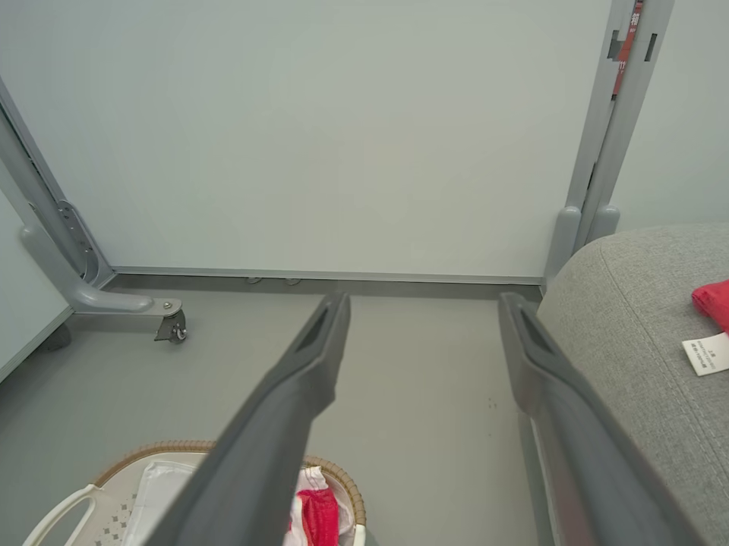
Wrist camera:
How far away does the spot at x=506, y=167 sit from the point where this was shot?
Its depth is about 588 millimeters.
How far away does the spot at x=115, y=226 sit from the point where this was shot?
Its depth is about 799 millimeters.
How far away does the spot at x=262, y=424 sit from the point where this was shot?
Its depth is about 72 millimeters.
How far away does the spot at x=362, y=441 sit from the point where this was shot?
Its depth is about 562 millimeters.
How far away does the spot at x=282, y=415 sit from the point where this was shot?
Its depth is about 74 millimeters.
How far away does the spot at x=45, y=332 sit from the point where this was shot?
Its depth is about 717 millimeters.
